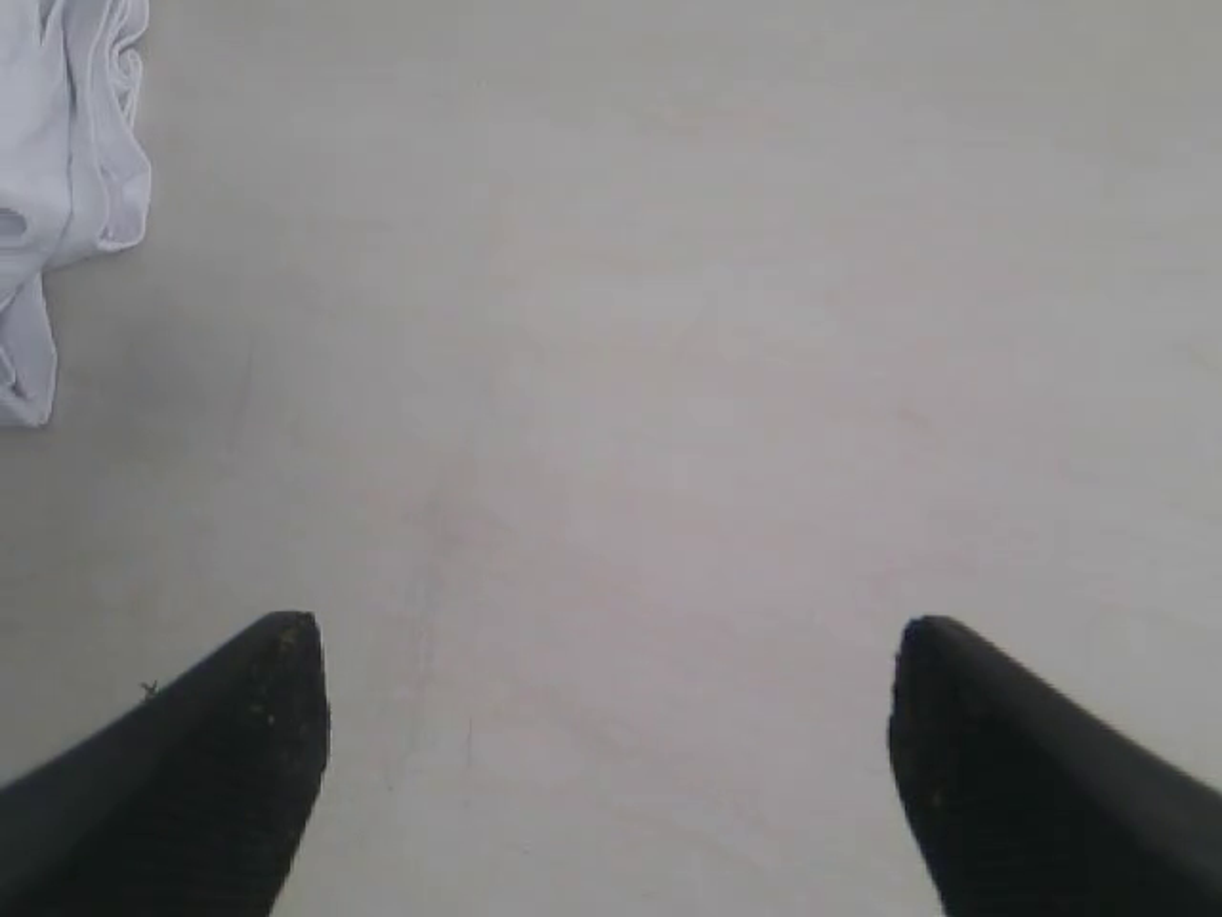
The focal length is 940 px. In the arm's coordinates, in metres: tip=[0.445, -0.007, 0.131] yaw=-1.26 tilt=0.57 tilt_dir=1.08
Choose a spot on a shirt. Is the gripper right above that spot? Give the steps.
Shirt: pixel (58, 172)
Going straight down, the gripper lands at: (823, 566)
Gap right in the picture ≈ -0.291 m
Gap up in the picture ≈ 0.134 m
Picture right, in the arm's axes = (cos(yaw), sin(yaw)) = (cos(-1.26), sin(-1.26)) = (0.306, -0.952)
Picture up, in the arm's axes = (-sin(yaw), cos(yaw)) = (0.952, 0.306)
Move = gap right * picture right + gap up * picture up = -0.291 * (0.306, -0.952) + 0.134 * (0.952, 0.306) = (0.039, 0.318) m
New position = tip + move = (0.445, -0.007) + (0.039, 0.318) = (0.484, 0.311) m
Length of the move = sqrt(0.039^2 + 0.318^2) = 0.320 m
Lined up (within 0.02 m)? 0.320 >= 0.02, so no
